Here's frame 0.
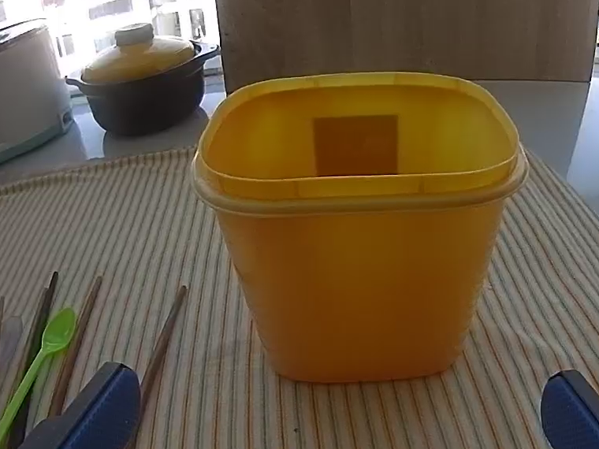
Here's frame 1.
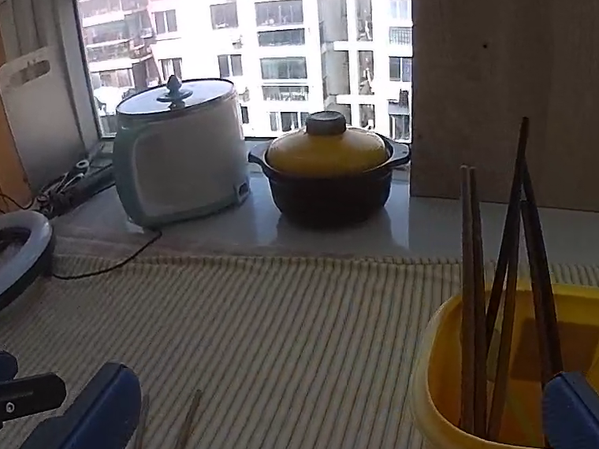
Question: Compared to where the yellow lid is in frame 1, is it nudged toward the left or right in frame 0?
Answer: left

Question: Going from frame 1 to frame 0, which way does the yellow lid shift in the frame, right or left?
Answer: left

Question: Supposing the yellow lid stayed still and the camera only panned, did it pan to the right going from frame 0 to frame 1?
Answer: no

